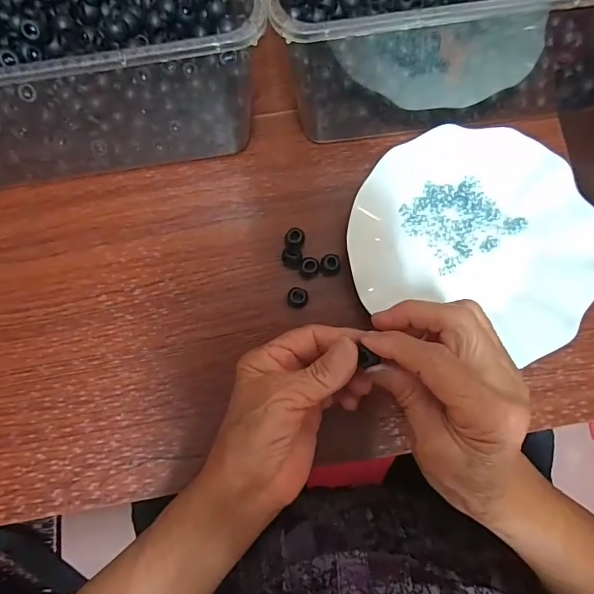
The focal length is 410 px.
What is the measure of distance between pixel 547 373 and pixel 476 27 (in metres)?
0.292

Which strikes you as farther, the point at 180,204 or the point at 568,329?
the point at 180,204

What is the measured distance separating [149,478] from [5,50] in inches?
12.49

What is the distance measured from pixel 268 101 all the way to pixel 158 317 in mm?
206

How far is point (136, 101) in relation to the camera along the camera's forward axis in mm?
316

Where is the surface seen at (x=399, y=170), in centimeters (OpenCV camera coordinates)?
(8.0, -9.9, 31.7)

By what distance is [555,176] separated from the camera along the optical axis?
311 millimetres

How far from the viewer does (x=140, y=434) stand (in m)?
0.307

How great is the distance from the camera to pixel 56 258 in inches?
13.25

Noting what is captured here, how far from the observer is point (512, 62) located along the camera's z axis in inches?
12.86

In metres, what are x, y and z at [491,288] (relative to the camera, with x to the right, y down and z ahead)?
(0.149, -0.006, 0.311)

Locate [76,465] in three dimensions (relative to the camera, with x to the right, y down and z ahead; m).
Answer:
(-0.164, 0.126, 0.303)

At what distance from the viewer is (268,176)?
0.342 meters

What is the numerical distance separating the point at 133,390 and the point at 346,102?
27.4 cm

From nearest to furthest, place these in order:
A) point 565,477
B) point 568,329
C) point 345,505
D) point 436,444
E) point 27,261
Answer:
point 436,444 → point 568,329 → point 27,261 → point 345,505 → point 565,477

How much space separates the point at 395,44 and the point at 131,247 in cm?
27.1

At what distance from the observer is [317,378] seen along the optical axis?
0.777 ft

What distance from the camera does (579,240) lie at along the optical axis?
0.990 feet

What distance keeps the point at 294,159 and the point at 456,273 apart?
16.3cm

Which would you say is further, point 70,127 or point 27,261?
point 27,261

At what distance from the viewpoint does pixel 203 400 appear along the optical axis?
31.3cm

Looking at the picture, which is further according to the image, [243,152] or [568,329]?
[243,152]

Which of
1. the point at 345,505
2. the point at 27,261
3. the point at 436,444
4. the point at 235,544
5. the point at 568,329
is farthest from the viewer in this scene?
the point at 345,505
